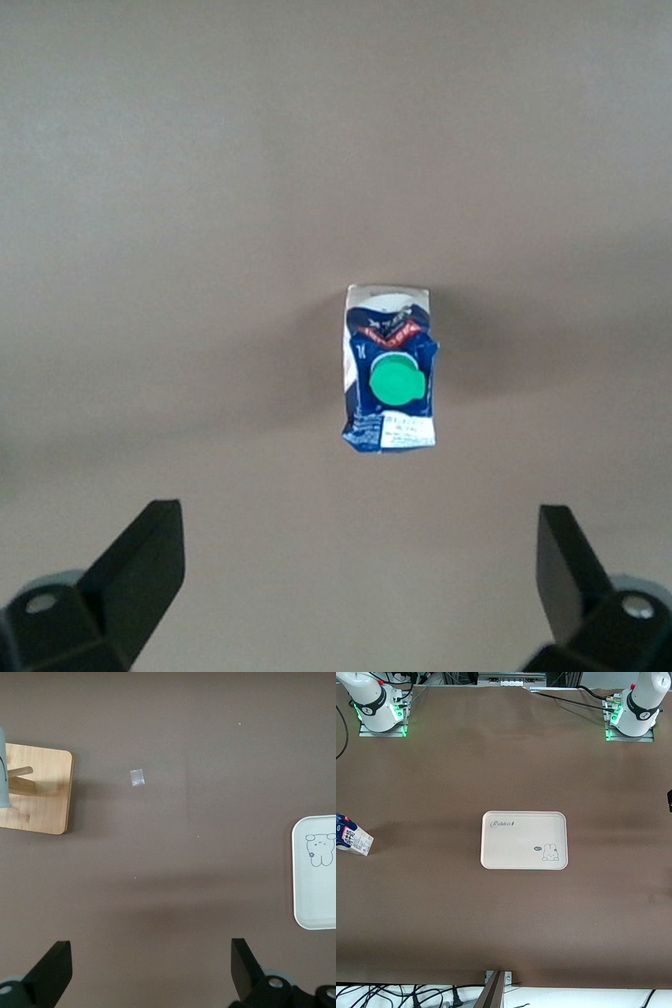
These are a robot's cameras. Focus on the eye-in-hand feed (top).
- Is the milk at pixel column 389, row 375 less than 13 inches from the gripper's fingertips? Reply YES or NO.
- YES.
